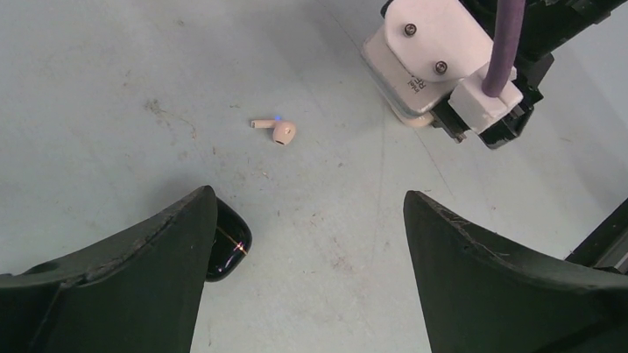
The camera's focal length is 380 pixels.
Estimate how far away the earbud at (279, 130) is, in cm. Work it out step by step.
Physical size ~ 2.8 cm
Edge pixels: (259, 120), (293, 137)
Apparent size = sqrt((293 - 259)**2 + (137 - 120)**2) = 38 px
Distance = focal length * physical size / apparent size = 380 * 2.8 / 38 = 28.0 cm
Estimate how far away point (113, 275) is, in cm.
8.0
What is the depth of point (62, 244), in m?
0.222
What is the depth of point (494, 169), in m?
0.327
